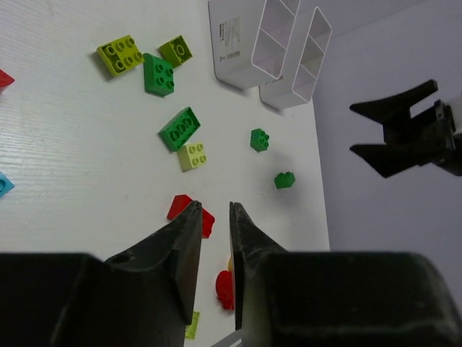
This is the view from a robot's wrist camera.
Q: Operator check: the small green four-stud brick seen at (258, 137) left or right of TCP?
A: right
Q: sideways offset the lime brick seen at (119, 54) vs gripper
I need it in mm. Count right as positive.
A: -110
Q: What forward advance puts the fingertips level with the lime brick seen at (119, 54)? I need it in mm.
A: 209
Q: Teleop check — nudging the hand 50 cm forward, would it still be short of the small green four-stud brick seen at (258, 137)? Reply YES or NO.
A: NO
